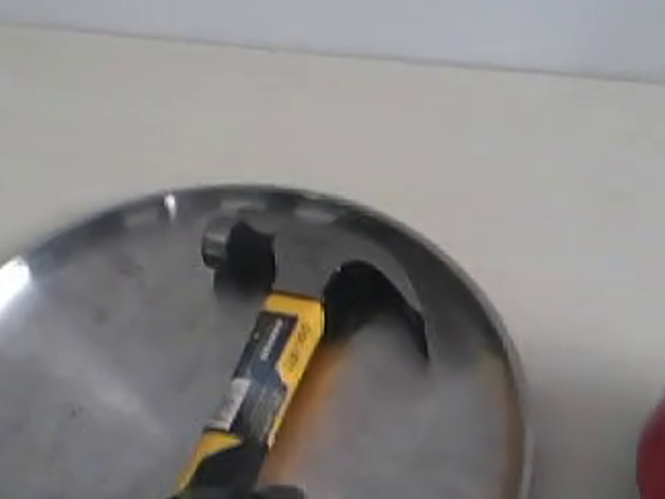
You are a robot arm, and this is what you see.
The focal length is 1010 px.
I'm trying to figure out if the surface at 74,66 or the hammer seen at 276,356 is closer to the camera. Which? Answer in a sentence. Depth-wise, of the surface at 74,66 and the hammer seen at 276,356, the nearer is the hammer seen at 276,356.
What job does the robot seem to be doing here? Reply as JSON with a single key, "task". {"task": "picking up or putting down a hammer on a metal tray"}
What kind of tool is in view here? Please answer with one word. Hammer
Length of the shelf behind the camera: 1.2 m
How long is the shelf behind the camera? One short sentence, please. The shelf behind the camera is 1.2 m long.
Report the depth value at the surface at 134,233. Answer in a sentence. The surface at 134,233 lies at roughly 458 millimeters from the camera.
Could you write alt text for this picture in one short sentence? A hammer with a yellow and black handle lies on a round, shiny metal tray on a pale surface.
